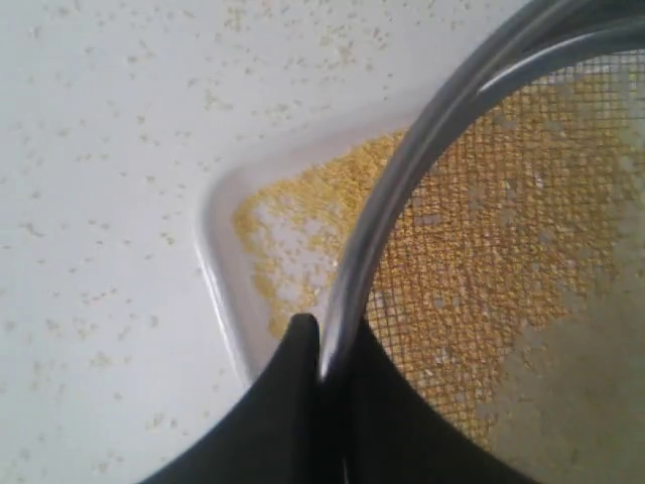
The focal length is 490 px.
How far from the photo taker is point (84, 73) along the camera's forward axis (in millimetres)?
229

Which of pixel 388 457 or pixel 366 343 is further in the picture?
pixel 366 343

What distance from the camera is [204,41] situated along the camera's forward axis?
0.757 ft

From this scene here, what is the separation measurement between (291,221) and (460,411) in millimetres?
108

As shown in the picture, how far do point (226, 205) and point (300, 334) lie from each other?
0.425 feet

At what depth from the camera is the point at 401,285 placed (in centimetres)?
21.2

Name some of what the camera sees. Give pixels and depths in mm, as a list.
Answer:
- tray [214,253]: 222 mm

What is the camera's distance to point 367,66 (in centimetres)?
22.7

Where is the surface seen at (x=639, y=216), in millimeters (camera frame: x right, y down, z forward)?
(138, -2, 216)

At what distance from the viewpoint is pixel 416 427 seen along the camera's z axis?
7.2cm

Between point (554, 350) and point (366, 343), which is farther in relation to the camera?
point (554, 350)

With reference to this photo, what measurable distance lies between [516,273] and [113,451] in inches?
7.54

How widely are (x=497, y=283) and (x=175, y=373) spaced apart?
0.481ft

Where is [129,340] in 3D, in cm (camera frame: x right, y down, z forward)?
(-8.5, 5.4, 22.3)

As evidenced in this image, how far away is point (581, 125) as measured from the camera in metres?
0.222

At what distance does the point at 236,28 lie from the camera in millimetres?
231

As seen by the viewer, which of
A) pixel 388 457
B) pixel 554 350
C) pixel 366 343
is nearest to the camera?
pixel 388 457

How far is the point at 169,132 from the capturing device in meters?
0.228
